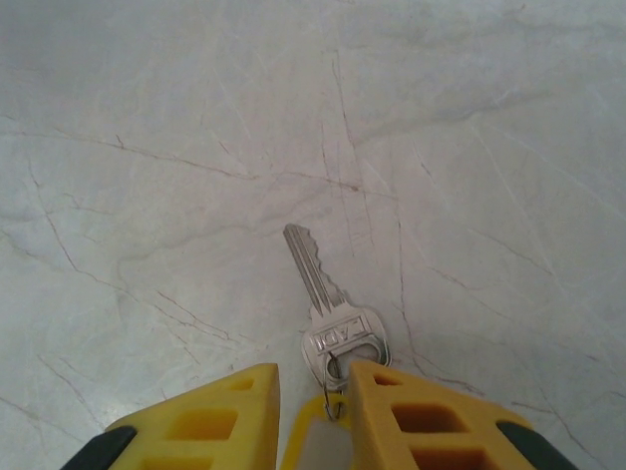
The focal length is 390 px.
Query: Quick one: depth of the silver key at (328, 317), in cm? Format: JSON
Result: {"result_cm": 11.8}
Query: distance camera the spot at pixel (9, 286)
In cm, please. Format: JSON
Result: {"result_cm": 14.5}
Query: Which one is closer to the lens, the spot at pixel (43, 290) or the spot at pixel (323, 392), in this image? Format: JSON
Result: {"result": "spot at pixel (323, 392)"}
